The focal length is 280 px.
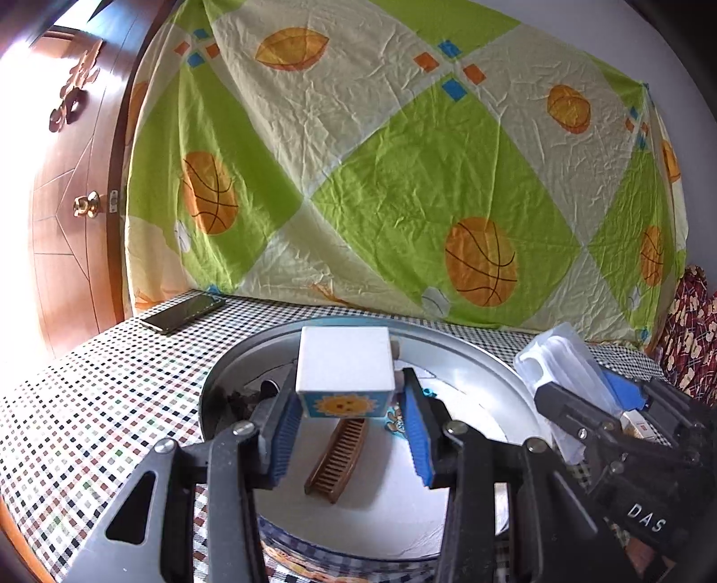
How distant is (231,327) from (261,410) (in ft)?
1.115

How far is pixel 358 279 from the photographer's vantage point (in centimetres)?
49.2

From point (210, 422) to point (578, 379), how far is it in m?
0.236

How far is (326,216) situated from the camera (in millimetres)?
451

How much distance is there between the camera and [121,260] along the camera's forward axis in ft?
1.562

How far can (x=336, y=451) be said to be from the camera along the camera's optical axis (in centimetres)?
18.5

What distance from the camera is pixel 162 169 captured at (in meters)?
0.418

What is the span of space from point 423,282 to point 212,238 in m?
0.393

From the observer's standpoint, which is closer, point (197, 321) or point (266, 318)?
point (197, 321)

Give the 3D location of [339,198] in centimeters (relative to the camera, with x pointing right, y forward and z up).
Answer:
(-1.9, 43.1, 18.0)

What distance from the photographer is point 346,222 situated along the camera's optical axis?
44.7cm

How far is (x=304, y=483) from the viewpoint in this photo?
0.501ft

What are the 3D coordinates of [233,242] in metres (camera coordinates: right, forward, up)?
(-0.214, 0.462, 0.117)

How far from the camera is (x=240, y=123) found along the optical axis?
394mm

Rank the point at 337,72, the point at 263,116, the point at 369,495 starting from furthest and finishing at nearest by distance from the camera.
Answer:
the point at 263,116 → the point at 337,72 → the point at 369,495

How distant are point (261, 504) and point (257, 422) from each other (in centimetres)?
11.3

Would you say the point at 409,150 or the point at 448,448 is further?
the point at 409,150
